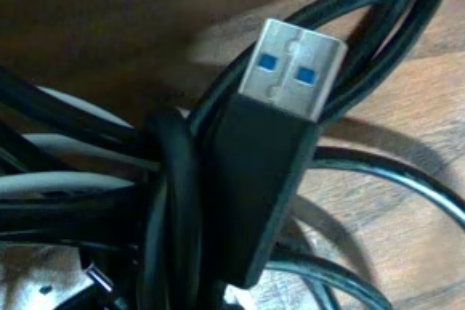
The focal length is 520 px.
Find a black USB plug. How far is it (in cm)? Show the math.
Position in the image: (265, 132)
Endpoints: (209, 264), (311, 31)
Size in the image = sqrt((311 - 209)^2 + (264 - 31)^2) = 254 px
Actual size: about 3.8 cm
Depth = focal length * actual size / size in the image = 520 * 3.8 / 254 = 7.8 cm
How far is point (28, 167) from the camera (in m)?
0.089
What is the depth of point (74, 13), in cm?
9.2
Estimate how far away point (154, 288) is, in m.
0.080
